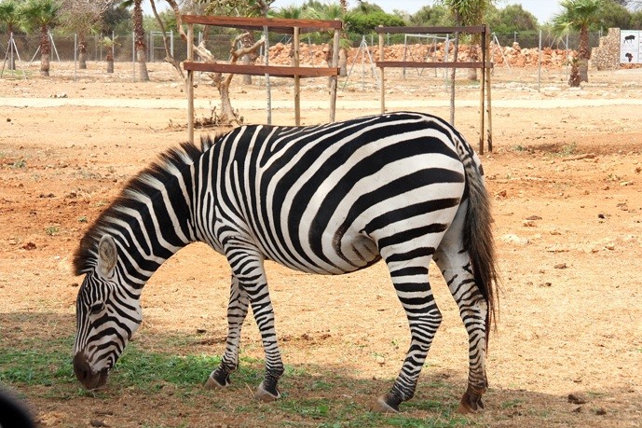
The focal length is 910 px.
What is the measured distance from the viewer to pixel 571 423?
512 cm

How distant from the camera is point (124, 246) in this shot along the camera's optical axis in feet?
19.2

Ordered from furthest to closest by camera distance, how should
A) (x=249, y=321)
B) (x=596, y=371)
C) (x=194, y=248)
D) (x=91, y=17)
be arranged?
1. (x=91, y=17)
2. (x=194, y=248)
3. (x=249, y=321)
4. (x=596, y=371)

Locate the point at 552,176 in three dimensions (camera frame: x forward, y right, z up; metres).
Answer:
(14.81, 3.76, 0.61)

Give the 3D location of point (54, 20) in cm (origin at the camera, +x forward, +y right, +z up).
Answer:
(4911, -1430, 1035)

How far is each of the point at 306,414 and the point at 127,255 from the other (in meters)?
1.56

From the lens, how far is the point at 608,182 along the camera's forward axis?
14.0m

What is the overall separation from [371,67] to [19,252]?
32.3 meters

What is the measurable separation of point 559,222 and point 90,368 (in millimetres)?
7353

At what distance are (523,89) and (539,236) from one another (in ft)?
86.3

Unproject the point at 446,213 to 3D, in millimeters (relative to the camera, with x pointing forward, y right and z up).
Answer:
(5206, 719, 5)

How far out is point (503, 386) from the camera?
594cm

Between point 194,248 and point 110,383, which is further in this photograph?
point 194,248

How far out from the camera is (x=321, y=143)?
5.54 meters

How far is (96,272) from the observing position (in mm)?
5795

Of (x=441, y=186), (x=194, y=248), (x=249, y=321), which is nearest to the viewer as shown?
(x=441, y=186)

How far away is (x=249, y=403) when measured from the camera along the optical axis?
5.61 metres

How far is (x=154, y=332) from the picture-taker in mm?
7265

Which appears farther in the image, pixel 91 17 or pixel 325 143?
pixel 91 17

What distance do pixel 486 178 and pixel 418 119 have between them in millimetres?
9605

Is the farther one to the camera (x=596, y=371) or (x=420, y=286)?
(x=596, y=371)

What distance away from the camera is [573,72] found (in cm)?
3756

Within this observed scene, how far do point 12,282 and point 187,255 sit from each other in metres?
2.01
